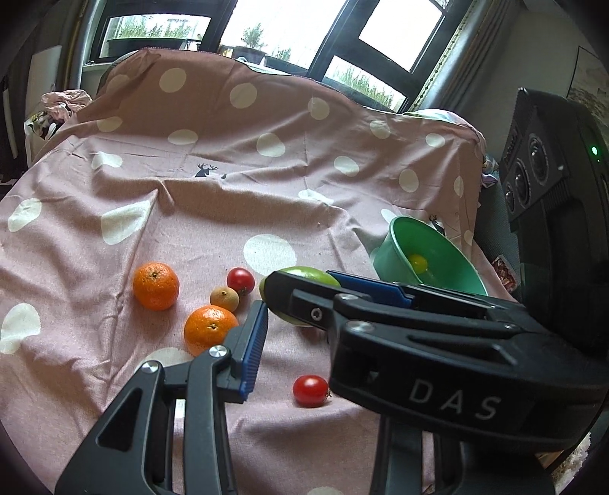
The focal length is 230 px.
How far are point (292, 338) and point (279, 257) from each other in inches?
4.32

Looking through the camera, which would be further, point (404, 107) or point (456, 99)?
point (404, 107)

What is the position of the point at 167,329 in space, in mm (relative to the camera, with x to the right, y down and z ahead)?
(-121, 70, 171)

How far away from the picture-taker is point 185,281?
0.21 metres

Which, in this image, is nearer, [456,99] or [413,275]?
[413,275]

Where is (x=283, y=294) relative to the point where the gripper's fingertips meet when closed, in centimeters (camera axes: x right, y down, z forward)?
(-1.0, -1.4, -2.5)

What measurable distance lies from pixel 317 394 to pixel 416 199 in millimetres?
595

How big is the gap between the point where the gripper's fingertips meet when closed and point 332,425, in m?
0.10

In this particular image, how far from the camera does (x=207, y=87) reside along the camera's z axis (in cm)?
42.3

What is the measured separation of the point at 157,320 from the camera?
0.17 meters

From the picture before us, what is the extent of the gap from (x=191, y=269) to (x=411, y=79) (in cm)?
159.4

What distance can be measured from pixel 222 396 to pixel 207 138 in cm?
50.5

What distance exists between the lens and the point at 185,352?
0.536ft

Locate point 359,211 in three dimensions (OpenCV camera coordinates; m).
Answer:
(0.110, -0.078, 0.465)

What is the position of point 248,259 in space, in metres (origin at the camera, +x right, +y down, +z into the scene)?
(-0.067, 0.013, 0.270)

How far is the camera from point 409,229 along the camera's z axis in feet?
1.18

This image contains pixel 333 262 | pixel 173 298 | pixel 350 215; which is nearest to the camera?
pixel 173 298

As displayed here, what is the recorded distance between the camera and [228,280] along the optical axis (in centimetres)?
21.9

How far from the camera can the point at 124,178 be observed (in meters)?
0.23

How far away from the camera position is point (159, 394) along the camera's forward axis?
57 mm

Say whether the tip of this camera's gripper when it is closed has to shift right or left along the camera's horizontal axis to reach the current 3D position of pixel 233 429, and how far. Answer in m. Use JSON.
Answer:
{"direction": "left", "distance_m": 0.045}

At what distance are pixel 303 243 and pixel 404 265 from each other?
142 mm

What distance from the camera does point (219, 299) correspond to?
194 mm

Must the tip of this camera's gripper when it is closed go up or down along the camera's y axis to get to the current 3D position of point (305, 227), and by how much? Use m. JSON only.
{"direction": "up", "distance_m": 0.066}

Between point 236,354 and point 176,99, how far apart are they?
0.58 meters

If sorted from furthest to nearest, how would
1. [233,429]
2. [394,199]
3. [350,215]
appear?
[394,199] → [350,215] → [233,429]
